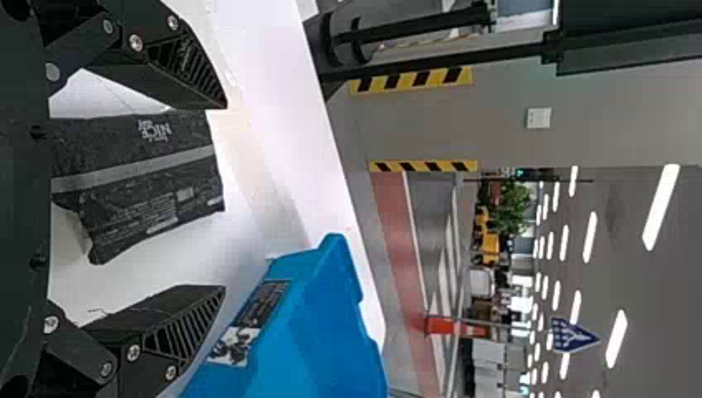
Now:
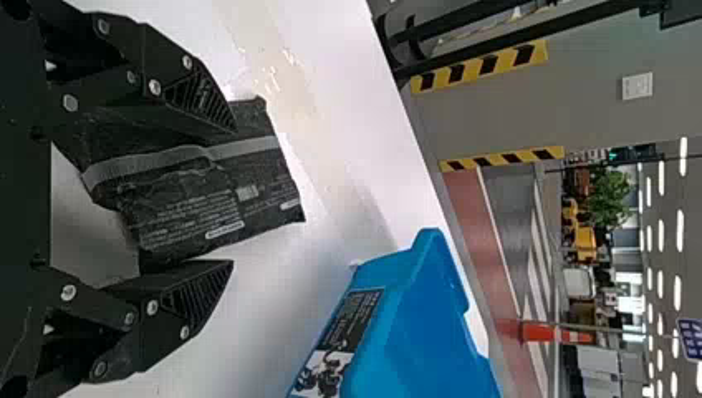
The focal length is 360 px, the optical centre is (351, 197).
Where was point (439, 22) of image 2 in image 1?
[381, 30]
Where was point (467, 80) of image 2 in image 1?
[401, 89]
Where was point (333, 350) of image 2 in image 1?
[245, 327]
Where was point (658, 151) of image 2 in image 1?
[555, 173]
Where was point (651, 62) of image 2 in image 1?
[552, 99]
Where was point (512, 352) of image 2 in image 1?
[417, 343]
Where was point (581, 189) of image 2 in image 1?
[493, 199]
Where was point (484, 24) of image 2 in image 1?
[423, 38]
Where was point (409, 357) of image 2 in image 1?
[311, 338]
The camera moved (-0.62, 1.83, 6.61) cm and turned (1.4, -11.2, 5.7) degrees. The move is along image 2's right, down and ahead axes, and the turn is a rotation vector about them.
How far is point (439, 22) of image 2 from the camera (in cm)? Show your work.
In image 1: (381, 30)
Lens distortion: small
Without the rotation = (381, 30) rotated by (-1.4, 11.2, -5.7) degrees = (436, 30)
Shift in y = 30 - 22 = 8 px, too small to triangulate
Estimated depth ~ 202.6 cm
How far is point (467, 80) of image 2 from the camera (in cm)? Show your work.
In image 1: (401, 89)
Lens distortion: small
Without the rotation = (401, 89) rotated by (-1.4, 11.2, -5.7) degrees = (464, 86)
Shift in y = 86 - 80 = 6 px, too small to triangulate
Estimated depth ~ 214.3 cm
